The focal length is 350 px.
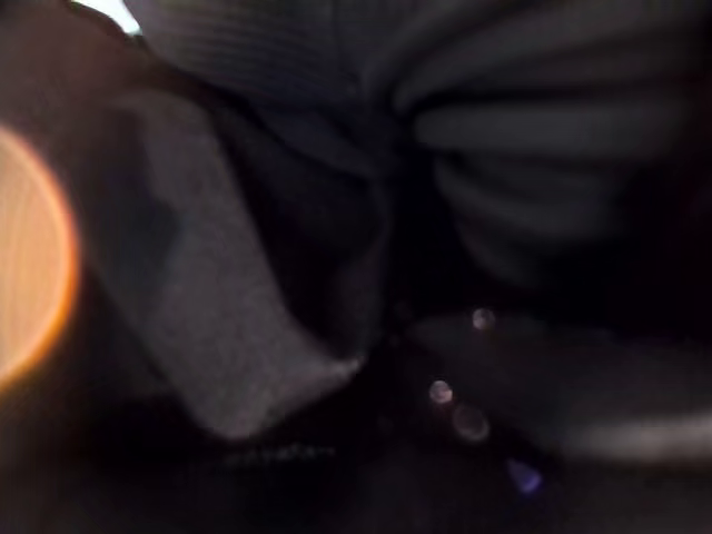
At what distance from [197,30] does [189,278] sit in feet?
0.16

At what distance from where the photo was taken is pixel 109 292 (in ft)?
0.23

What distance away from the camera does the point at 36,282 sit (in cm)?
6.7

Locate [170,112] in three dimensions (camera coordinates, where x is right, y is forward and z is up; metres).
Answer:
(-0.043, 0.078, 0.039)

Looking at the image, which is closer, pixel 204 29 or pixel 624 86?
pixel 624 86

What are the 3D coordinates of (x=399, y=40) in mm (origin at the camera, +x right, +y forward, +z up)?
(6, 55, 39)

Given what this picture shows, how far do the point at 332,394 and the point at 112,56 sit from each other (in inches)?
3.54

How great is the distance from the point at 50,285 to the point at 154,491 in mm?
43

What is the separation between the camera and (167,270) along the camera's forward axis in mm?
70

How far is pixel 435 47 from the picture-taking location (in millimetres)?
53

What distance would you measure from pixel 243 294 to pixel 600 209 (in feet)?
0.22

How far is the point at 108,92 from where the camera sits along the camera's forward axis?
0.08m

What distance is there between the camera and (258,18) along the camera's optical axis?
6.4cm

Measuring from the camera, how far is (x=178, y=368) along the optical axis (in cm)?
6.6

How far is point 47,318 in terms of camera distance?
66 mm

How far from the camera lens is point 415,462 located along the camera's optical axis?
0.204ft

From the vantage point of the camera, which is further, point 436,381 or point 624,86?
point 436,381

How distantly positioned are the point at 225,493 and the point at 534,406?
0.05 metres

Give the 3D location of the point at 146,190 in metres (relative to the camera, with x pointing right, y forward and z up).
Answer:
(-0.046, 0.074, 0.020)

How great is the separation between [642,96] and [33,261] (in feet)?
0.35
